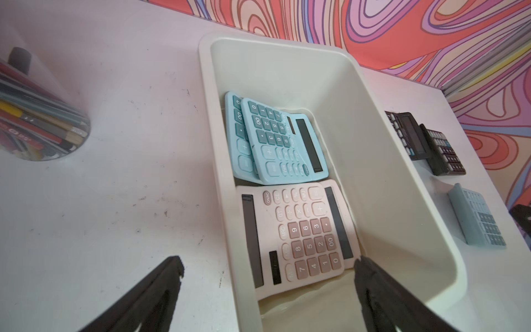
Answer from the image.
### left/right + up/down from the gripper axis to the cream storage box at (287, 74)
right 0.031 m and up 0.073 m

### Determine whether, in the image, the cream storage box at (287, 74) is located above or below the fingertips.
above

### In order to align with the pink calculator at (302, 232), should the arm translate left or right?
right

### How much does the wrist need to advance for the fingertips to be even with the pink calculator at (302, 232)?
~0.114 m

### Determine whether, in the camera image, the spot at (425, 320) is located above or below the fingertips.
below

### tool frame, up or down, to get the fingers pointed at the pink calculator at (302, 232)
down

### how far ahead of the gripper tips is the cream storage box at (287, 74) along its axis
~0.238 m

